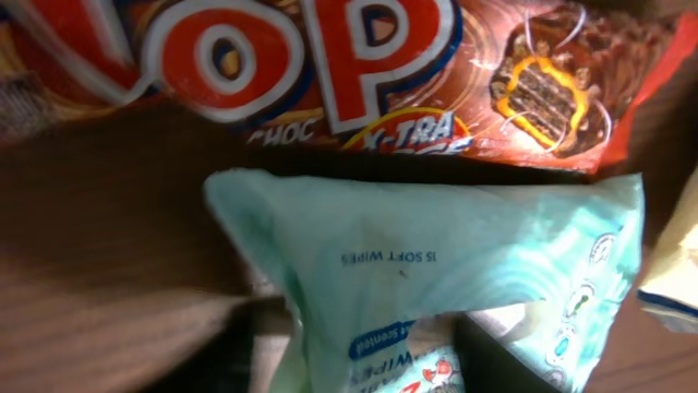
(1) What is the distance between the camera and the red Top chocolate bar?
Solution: Approximately 8.1 centimetres.
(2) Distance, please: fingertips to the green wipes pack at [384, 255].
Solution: Approximately 3.1 centimetres.
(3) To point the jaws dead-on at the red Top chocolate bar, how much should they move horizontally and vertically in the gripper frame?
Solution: 3.5 centimetres right; 6.0 centimetres up.
